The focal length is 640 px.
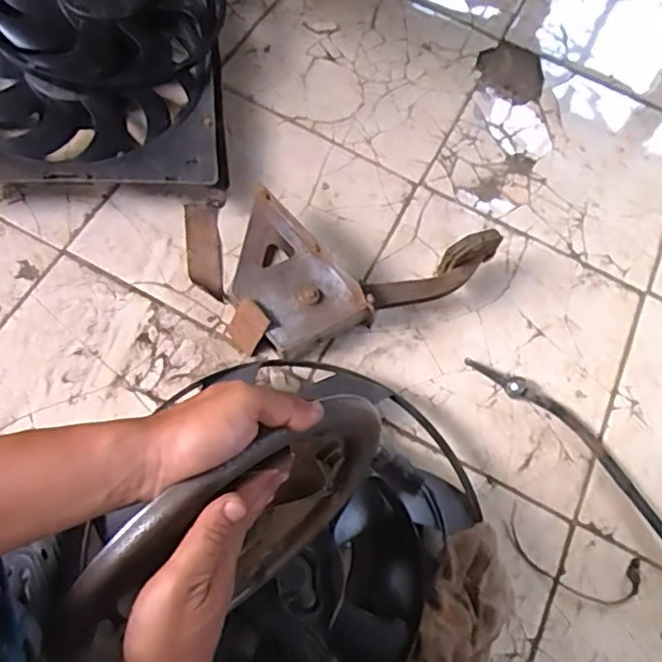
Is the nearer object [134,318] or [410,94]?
[134,318]

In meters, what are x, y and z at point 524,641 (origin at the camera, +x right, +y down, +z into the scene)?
(0.236, 0.380, 0.788)

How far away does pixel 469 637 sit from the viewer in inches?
27.38

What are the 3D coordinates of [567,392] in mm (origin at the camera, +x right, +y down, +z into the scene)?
(339, 89, 931)

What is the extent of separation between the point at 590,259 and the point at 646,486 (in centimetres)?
35.4

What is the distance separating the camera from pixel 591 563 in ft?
2.747

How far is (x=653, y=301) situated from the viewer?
101.2 centimetres

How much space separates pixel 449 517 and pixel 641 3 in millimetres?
1109

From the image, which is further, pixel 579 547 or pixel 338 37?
pixel 338 37

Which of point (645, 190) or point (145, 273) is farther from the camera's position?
point (645, 190)

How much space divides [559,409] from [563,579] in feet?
0.742

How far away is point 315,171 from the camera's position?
1006 millimetres

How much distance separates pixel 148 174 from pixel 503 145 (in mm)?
602

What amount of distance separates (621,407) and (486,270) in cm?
27.7

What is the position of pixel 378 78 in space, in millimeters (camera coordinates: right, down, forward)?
(82, -439, 1112)

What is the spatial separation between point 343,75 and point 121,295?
21.79 inches

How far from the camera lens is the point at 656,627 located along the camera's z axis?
81.8 cm

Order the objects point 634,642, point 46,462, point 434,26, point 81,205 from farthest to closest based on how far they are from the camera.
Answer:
point 434,26 > point 81,205 > point 634,642 > point 46,462

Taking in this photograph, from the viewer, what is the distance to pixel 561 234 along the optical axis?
104.1cm

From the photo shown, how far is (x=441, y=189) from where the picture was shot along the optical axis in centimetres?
104.6

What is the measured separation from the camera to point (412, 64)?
3.712ft

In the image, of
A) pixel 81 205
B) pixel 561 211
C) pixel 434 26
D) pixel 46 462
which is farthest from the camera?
pixel 434 26

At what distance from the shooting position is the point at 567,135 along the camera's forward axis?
1117 millimetres
